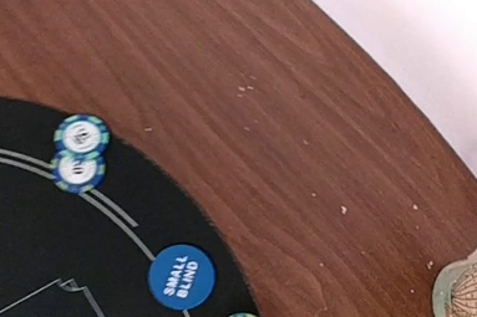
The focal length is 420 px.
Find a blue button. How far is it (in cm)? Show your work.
Position in the image: (182, 270)
Edge pixels: (158, 254), (204, 300)
Size in pixels = √((204 - 158)² + (300 - 254)²) = 65 px
Actual size ≈ 4.8 cm
Depth = focal length · actual size / size in pixels = 420 · 4.8 / 65 = 31.0 cm
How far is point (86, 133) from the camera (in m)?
0.316
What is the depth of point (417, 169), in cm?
39.5
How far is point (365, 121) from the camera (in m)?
0.395
